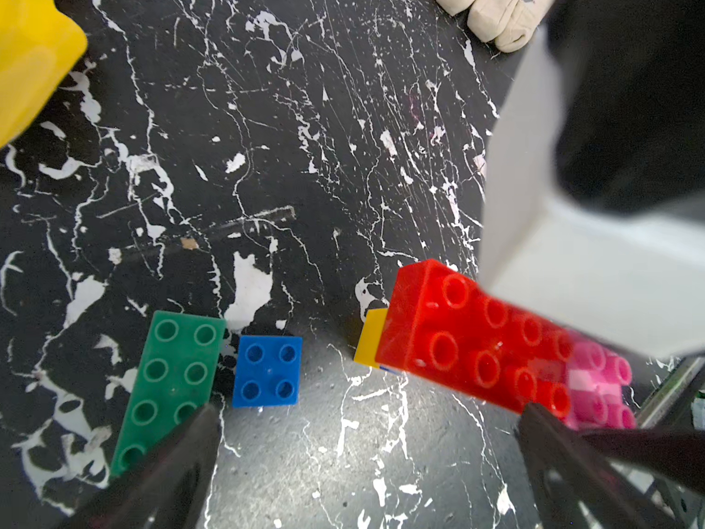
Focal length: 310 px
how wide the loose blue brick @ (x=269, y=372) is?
~1.2 inches
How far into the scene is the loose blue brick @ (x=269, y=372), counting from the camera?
~6.1 inches
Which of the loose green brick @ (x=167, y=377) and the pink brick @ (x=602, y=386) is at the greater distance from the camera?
The loose green brick
